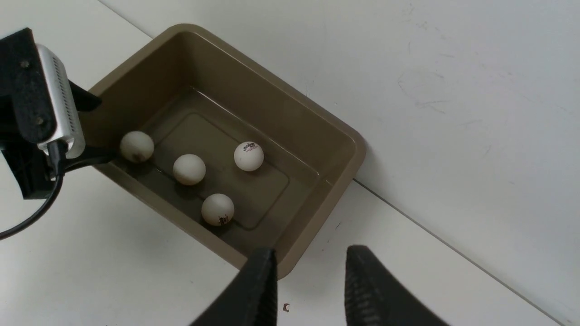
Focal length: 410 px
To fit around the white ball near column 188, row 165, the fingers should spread 3.9 cm.
